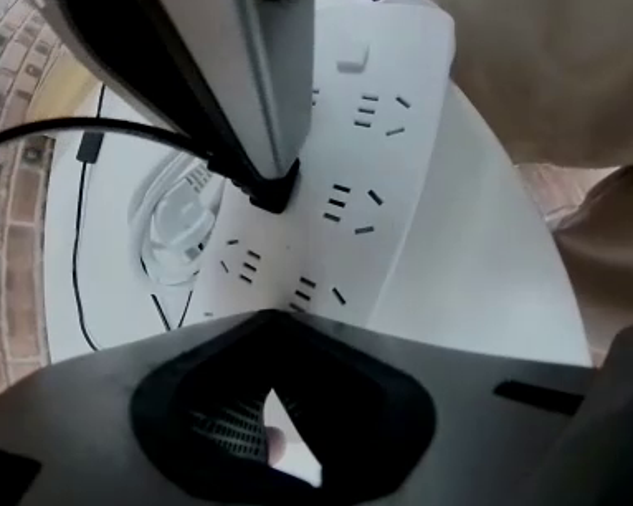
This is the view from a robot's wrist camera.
Please report the distance between the lens and the white power strip at (382, 190). -> 9.2 centimeters.
How far from the camera would you say the spot at (362, 37) is? -> 9.0 centimeters.
Tell me the distance from the viewpoint to the spot at (490, 268). -> 10.7 centimeters.
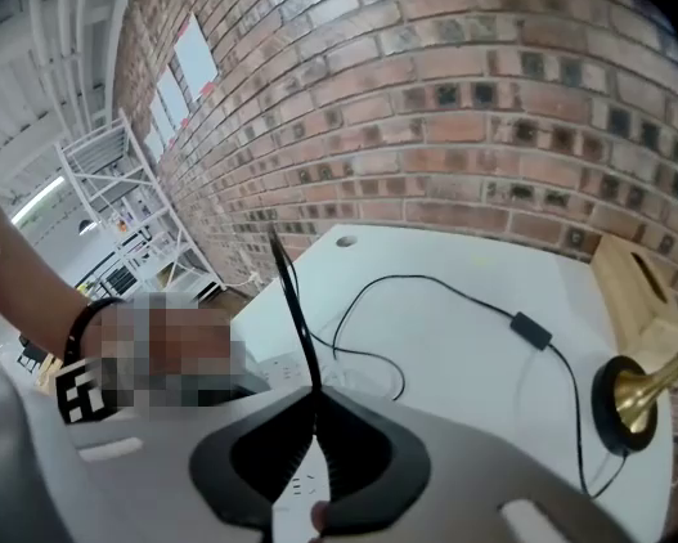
Please report the distance between the lens and the spot at (430, 268). -> 35.7 centimeters.
How far from the camera would you say the spot at (435, 368) is? -> 21.1 centimeters.
Tell me the distance from the viewpoint to the spot at (445, 409). -> 17.0 centimeters.
